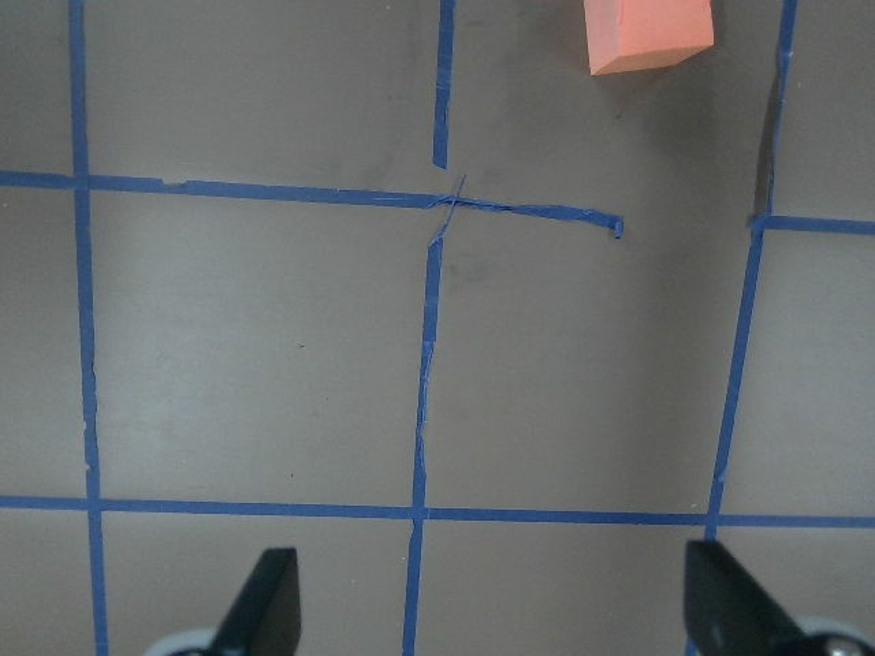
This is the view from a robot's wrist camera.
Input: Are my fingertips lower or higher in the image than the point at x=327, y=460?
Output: Lower.
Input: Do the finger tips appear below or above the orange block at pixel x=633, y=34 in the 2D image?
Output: Below.
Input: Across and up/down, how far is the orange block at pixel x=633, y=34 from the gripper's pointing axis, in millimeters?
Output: Right: 102 millimeters / up: 212 millimeters.
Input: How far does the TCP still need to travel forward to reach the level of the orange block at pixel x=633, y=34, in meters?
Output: 0.245 meters.
